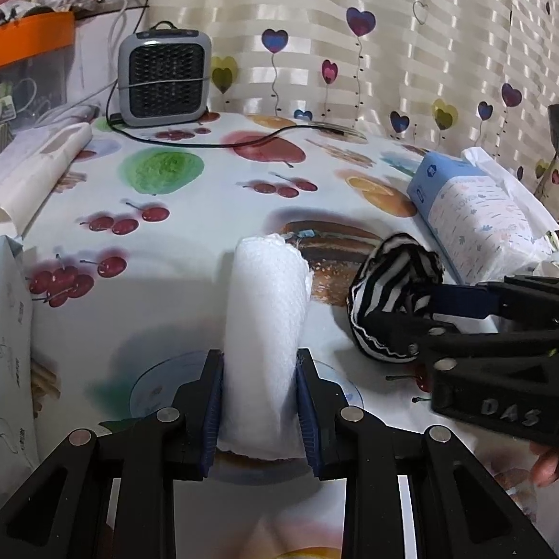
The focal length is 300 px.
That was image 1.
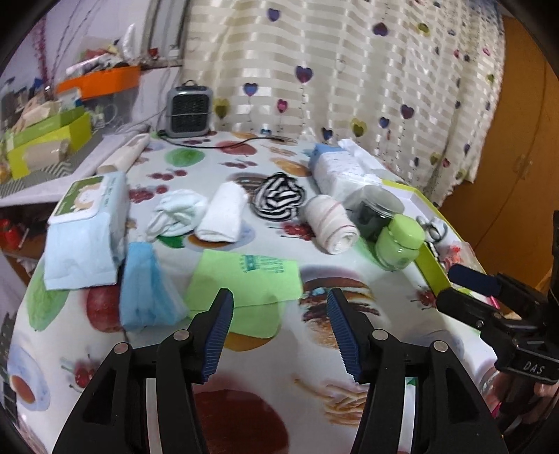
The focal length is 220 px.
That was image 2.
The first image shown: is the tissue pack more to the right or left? right
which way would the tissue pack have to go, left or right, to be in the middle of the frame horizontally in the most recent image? right
